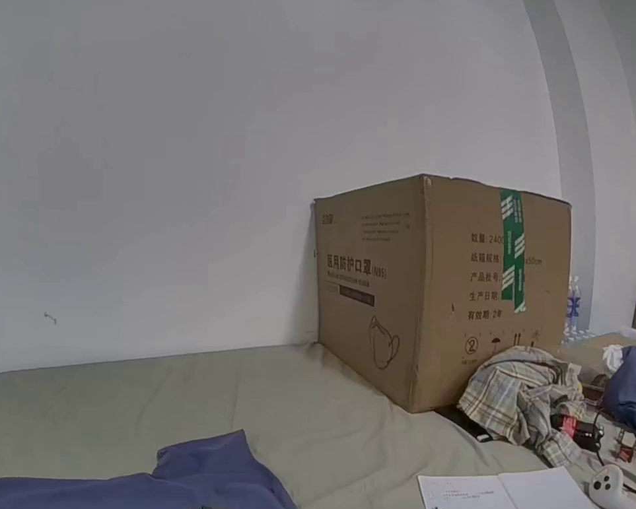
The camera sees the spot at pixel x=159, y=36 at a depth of 110cm.
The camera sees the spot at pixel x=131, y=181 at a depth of 110cm.
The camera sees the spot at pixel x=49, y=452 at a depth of 49cm.
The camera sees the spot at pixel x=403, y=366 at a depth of 82cm.
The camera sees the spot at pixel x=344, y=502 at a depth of 46cm.
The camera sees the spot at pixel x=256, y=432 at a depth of 65cm.
